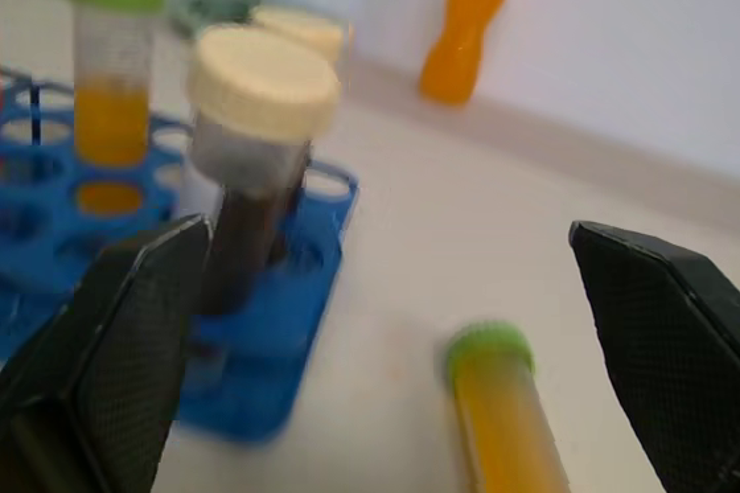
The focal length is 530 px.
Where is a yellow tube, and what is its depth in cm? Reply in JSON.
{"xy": [517, 479], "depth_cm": 15.9}
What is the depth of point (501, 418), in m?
0.177
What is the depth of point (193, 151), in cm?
13.4
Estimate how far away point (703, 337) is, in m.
0.065
